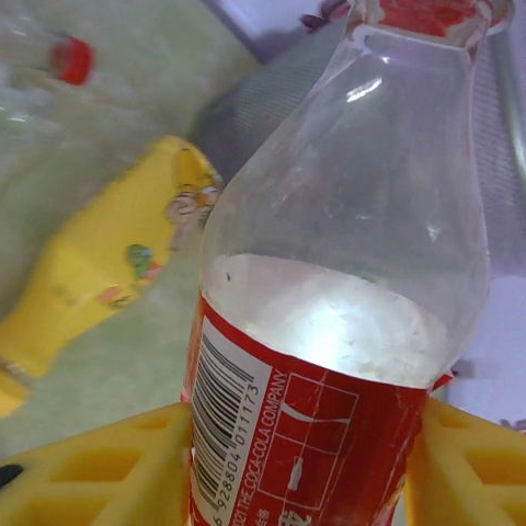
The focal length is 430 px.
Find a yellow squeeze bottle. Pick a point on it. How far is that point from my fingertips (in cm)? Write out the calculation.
Where the fingertips would meet: at (298, 397), depth ≈ 9.5 cm
Yellow squeeze bottle: at (116, 243), depth ≈ 27.1 cm
Ahead = object depth − fingertip depth = 27.1 − 9.5 = 17.6 cm
Right of the fingertips ≈ -11.3 cm
Down from the fingertips ≈ -4.2 cm
Distance = √(ahead² + right² + down²) = √(17.6² + (-11.3)² + (-4.2)²) = 21.3 cm
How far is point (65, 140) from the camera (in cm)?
31.7
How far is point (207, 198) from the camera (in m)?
0.321
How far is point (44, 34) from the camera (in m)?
0.314
